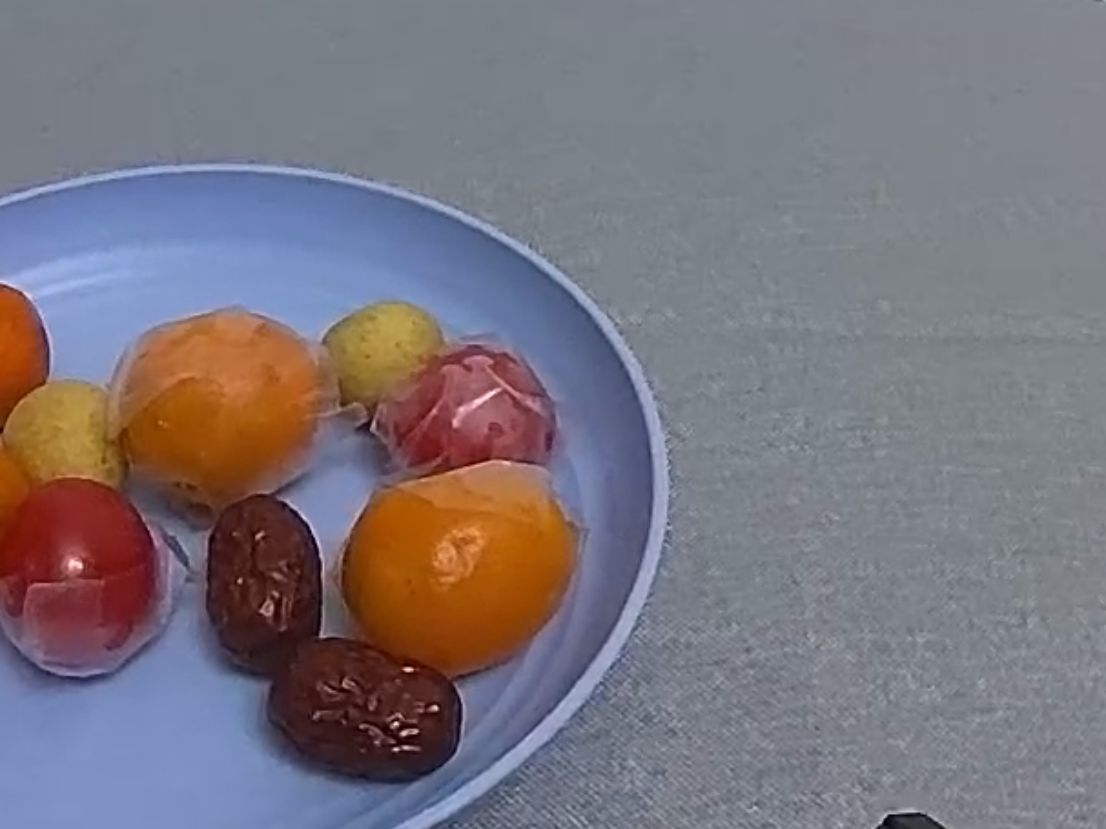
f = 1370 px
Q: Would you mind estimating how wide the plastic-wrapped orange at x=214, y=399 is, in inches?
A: 1.7 inches.
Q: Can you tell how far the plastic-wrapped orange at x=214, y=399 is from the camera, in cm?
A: 25.5 centimeters.
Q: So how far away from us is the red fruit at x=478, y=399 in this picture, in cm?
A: 26.2 centimeters.
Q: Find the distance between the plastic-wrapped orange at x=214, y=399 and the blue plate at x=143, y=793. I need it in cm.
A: 7.5 centimeters.
